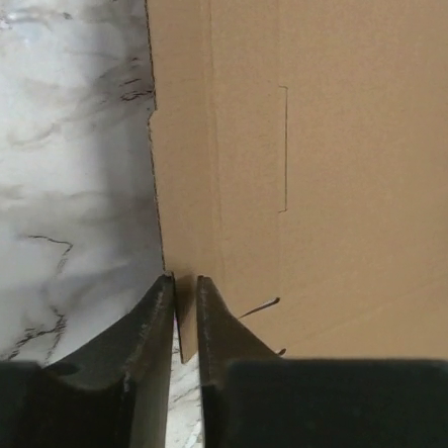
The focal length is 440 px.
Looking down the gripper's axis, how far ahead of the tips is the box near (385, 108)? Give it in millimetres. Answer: 84 mm
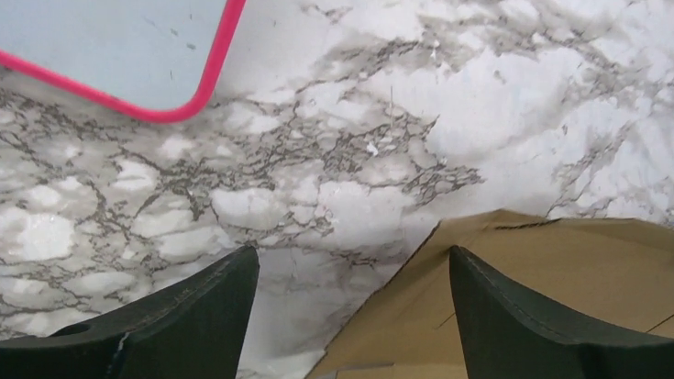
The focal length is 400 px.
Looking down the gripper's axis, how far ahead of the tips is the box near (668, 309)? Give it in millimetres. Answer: 21 mm
